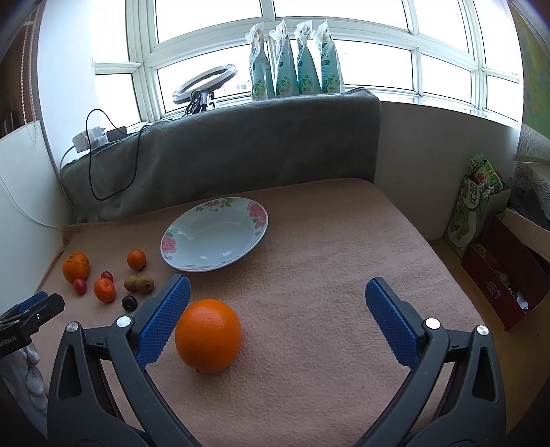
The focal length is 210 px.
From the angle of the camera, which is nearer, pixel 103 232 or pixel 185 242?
pixel 185 242

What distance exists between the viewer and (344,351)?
168mm

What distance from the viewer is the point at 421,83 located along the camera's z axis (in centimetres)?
88.9

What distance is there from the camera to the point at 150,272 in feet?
0.962

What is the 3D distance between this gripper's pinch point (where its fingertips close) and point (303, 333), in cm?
10.6

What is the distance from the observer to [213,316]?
166mm

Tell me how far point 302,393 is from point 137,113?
1303 millimetres

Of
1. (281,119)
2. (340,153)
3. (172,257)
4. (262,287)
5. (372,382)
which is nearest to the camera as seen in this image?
(372,382)

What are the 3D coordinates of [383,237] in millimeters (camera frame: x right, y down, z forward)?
(162, 30, 290)

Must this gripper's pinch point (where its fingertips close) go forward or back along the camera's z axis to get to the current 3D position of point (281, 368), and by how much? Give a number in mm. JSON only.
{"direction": "forward", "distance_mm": 34}

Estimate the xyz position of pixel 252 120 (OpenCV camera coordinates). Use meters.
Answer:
(-0.043, -0.173, 0.351)

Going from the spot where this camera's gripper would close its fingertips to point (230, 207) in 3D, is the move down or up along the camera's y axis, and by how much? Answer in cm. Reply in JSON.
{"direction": "up", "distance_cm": 5.5}

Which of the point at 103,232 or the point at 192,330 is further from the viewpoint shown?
the point at 103,232

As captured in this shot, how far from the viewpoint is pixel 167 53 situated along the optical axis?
2.475ft

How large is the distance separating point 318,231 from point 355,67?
1123 millimetres

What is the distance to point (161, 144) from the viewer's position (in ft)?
1.147

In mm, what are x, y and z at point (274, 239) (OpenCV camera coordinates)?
(-2, 33, 324)

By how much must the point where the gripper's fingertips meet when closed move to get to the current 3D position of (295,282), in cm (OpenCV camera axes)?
(2.2, 4.3, 12.0)

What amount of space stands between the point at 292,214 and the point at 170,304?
0.296 meters

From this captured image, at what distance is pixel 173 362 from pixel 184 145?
0.350m

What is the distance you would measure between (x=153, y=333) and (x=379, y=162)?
47.8 cm

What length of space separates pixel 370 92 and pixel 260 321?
443mm

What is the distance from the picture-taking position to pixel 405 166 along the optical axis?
427 mm

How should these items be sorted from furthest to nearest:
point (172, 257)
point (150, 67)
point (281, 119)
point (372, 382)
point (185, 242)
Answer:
1. point (150, 67)
2. point (281, 119)
3. point (185, 242)
4. point (172, 257)
5. point (372, 382)

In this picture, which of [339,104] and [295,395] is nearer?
[295,395]

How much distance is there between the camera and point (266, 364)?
0.551 ft

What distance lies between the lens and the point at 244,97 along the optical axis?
0.982 m
